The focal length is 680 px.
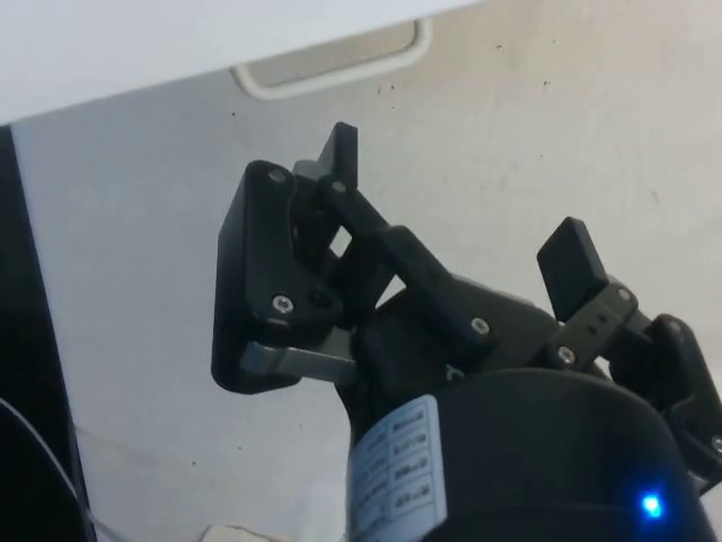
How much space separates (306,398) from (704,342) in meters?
0.398

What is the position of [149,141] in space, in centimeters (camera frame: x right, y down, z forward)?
(-17.3, -11.4, 55.8)

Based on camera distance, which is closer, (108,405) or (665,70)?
(665,70)

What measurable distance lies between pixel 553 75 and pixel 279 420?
1.428 ft

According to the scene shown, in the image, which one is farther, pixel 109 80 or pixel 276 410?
pixel 276 410

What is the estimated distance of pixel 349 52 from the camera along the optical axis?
1.707 feet

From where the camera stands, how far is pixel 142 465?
2.521 feet

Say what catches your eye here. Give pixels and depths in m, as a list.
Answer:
- top handle (334,80): 0.238 m

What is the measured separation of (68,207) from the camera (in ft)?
1.934

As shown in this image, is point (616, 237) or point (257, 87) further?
point (616, 237)

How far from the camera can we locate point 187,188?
0.581m

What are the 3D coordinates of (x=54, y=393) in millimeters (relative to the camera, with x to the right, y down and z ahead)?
(-316, 113, 709)

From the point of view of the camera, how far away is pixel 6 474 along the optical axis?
786mm

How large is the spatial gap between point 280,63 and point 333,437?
1.318 ft

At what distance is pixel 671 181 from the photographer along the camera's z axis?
581 millimetres

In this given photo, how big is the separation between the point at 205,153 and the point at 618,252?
37.1 centimetres

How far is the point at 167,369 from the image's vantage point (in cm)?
69.1

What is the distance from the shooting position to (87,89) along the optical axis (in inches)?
7.21
